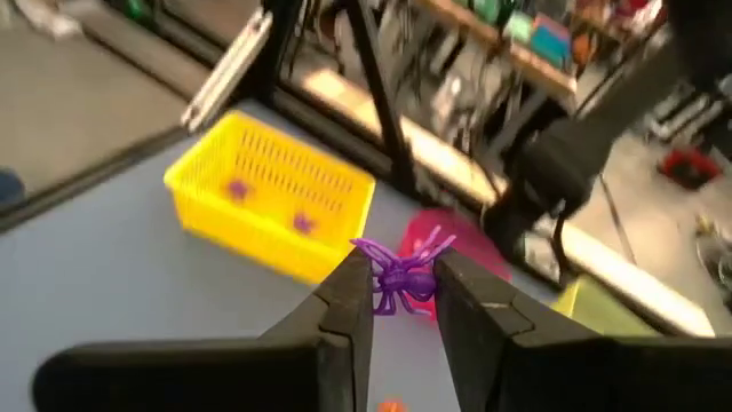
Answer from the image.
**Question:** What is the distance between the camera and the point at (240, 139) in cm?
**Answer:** 35.5 centimeters

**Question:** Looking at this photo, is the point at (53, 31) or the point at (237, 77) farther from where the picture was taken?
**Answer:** the point at (53, 31)

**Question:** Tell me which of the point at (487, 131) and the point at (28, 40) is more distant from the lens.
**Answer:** the point at (487, 131)

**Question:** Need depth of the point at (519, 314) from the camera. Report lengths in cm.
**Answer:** 6.6 centimeters

